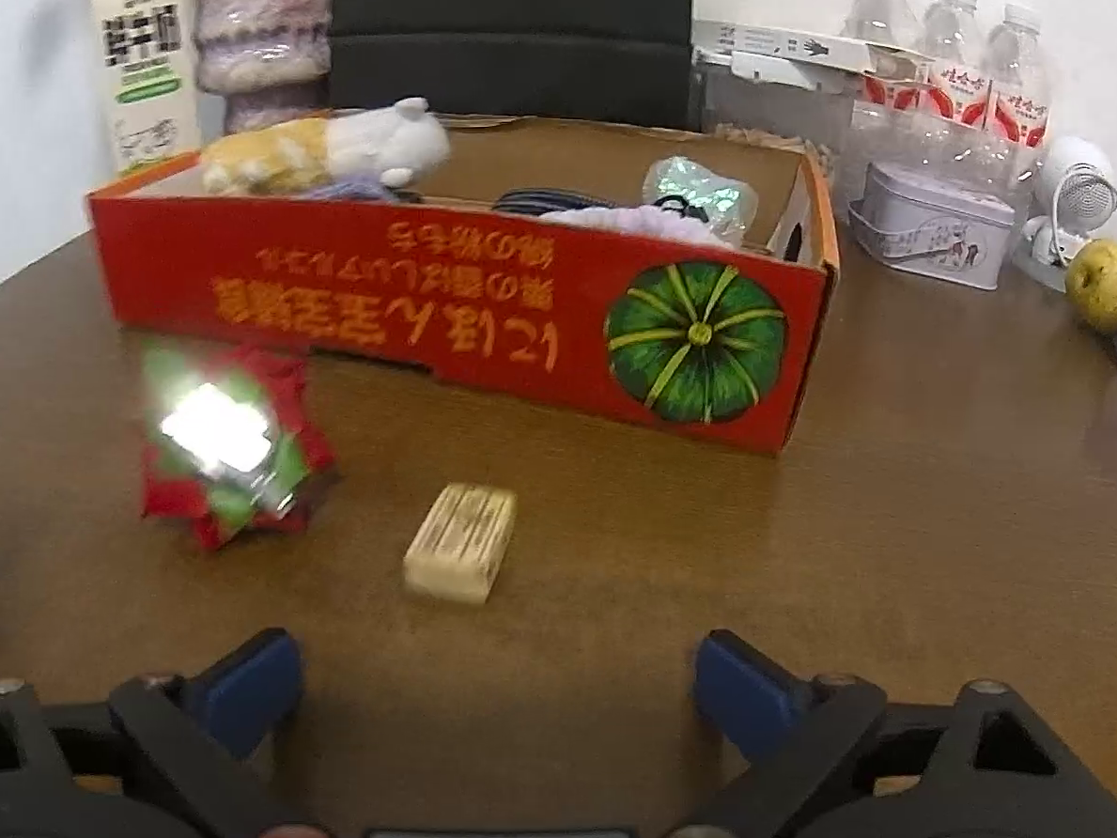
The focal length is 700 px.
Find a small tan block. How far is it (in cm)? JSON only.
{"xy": [460, 554], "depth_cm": 17.7}
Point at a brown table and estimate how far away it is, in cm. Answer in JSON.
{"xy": [923, 550], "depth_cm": 19.5}
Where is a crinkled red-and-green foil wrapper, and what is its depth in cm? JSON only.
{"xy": [228, 446], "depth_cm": 18.3}
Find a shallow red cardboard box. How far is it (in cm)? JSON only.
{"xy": [463, 324], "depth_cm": 24.6}
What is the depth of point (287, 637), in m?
0.131
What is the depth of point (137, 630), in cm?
16.8
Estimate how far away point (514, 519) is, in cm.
20.7
